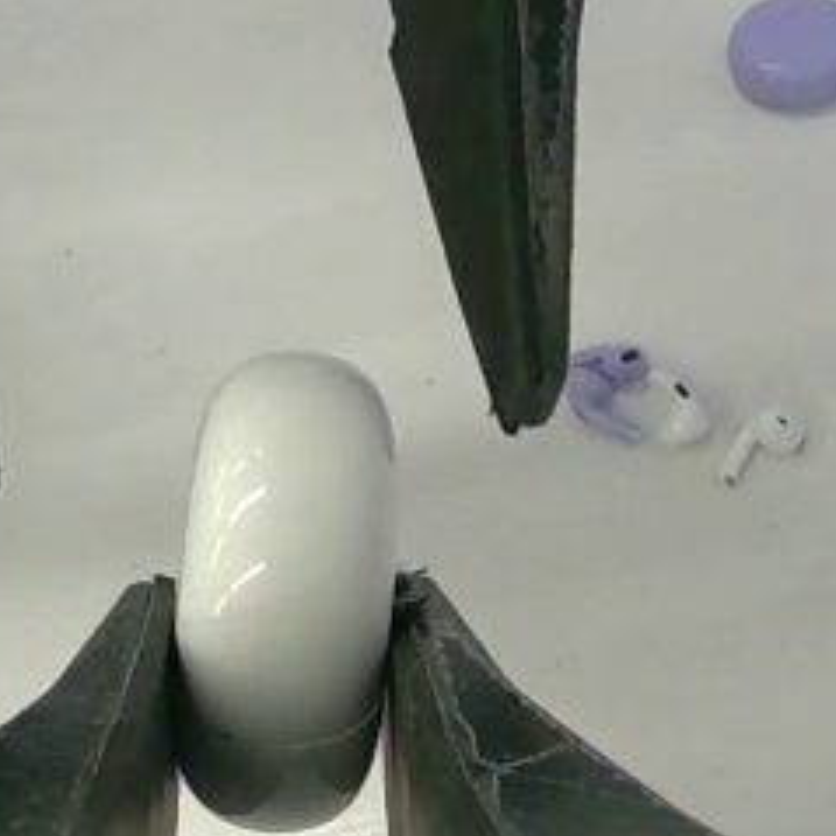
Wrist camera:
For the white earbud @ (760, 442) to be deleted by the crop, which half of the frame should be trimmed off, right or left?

right

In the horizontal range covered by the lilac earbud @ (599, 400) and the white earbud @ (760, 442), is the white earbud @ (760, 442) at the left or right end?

right

